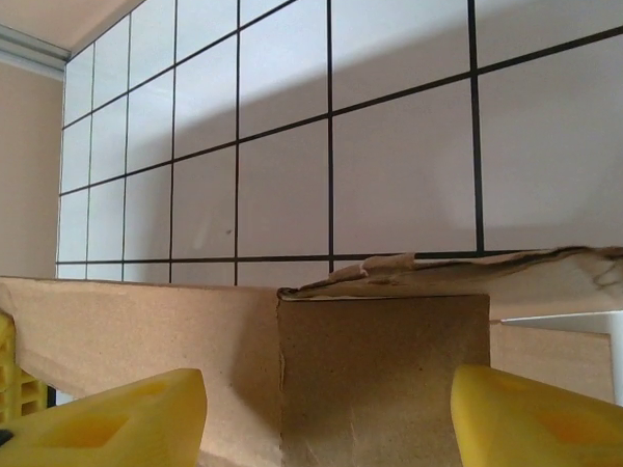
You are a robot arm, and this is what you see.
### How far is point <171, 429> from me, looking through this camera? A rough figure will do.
Estimated at 8 cm.

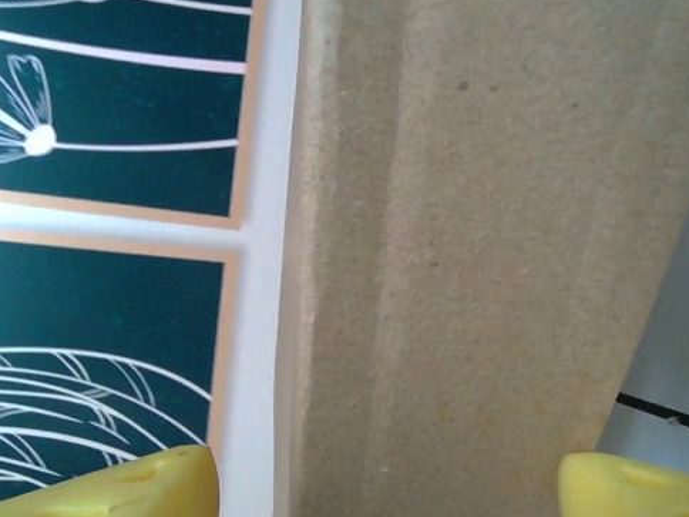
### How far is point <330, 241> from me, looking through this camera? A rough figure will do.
Estimated at 7 cm.

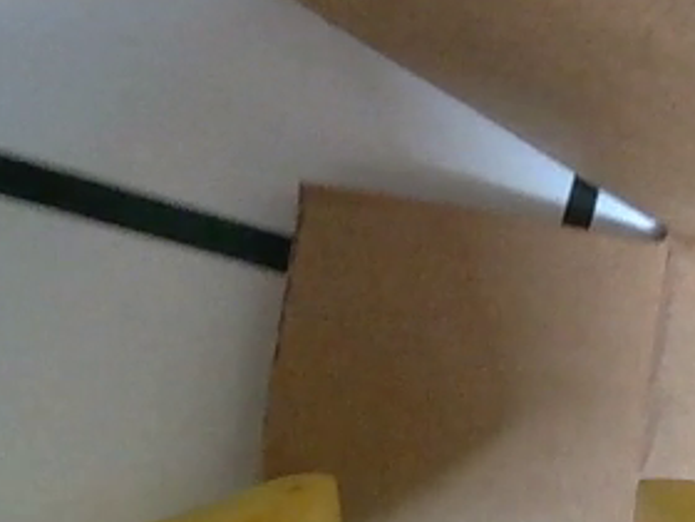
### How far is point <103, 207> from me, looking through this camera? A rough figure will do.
Estimated at 10 cm.

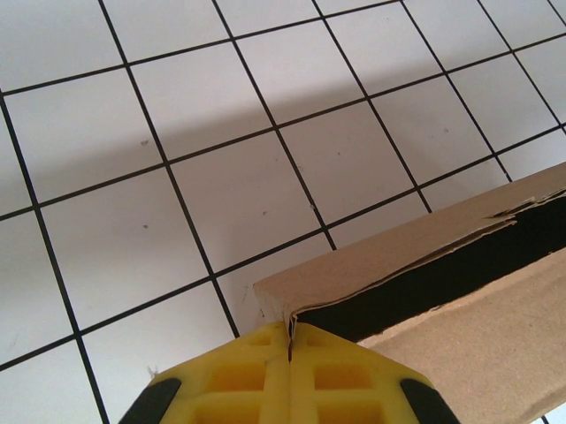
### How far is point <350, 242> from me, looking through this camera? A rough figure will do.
Estimated at 30 cm.

